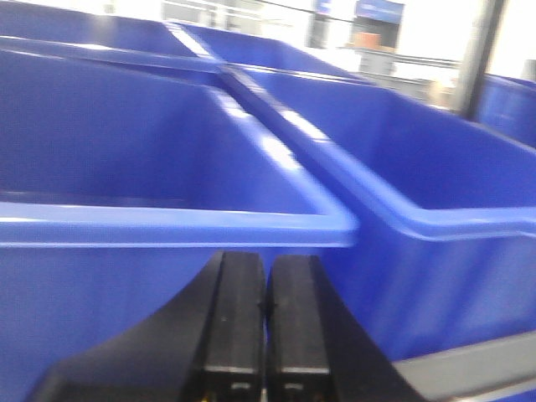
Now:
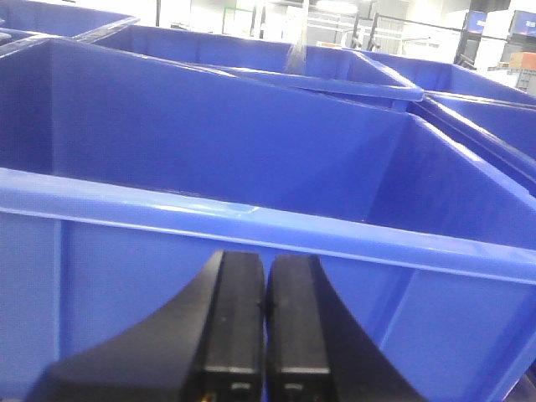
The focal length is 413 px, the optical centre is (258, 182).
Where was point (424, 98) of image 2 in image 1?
[224, 70]
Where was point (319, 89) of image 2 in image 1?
[106, 60]
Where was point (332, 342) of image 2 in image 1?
on the gripper
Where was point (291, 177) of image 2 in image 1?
[86, 159]
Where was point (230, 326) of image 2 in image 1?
on the gripper
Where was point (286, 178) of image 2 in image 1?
[79, 161]
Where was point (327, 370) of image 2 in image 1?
on the gripper
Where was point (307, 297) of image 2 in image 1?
on the gripper
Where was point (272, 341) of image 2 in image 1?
on the gripper
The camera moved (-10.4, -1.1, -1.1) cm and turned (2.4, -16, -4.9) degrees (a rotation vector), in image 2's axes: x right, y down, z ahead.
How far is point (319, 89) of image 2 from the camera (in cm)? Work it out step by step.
Match in image 1: (106, 60)
Lens distortion: small
Without the rotation = (106, 60) rotated by (-2.4, 16, 4.9) degrees = (238, 78)
Parallax in x = 238 - 319 = -81 px
Pixels from centre = 238 - 258 = -20 px
Depth = (focal length * move right - pixels from centre * move ahead) / parallax = (413 * (-10.4) - (-20) * (-1.1)) / (-81) = (-4295.2 - 22) / (-81) = -4317.2 / (-81) = 53.3 cm
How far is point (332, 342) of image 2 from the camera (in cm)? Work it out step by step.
Match in image 1: it moves with the camera, so can't triangulate
Depth by eye: about 7.8 cm
